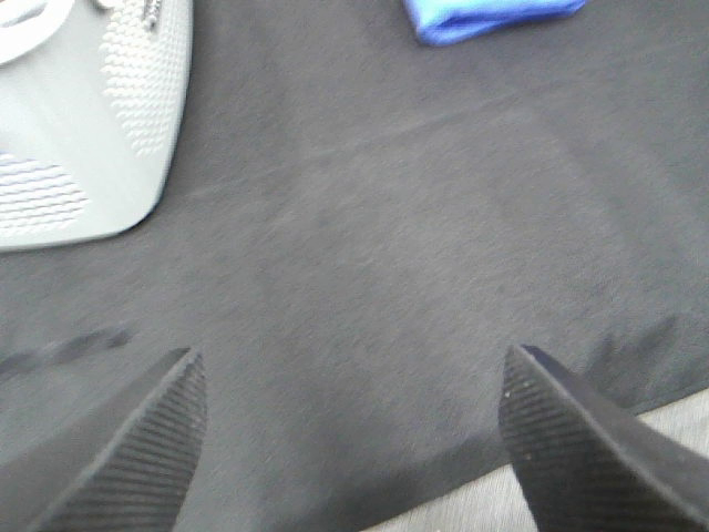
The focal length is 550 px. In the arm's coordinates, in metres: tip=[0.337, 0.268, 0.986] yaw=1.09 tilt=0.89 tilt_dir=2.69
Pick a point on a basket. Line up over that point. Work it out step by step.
Basket: at (94, 123)
Going straight down, the gripper lands at: (358, 498)
Gap right in the picture ≈ -0.173 m
Gap up in the picture ≈ 0.215 m
Picture right, in the arm's axes = (cos(yaw), sin(yaw)) = (cos(1.09), sin(1.09)) = (0.462, 0.887)
Picture up, in the arm's axes = (-sin(yaw), cos(yaw)) = (-0.887, 0.462)
Move = gap right × picture right + gap up × picture up = -0.173 × (0.462, 0.887) + 0.215 × (-0.887, 0.462) = (-0.271, -0.054) m
Target = tip + move = (0.337, 0.268) + (-0.271, -0.054) = (0.066, 0.214) m
Distance to move = √((-0.271)² + (-0.054)²) = 0.276 m
Lined up to begin with (within 0.02 m)? 0.276 ≥ 0.02, so no
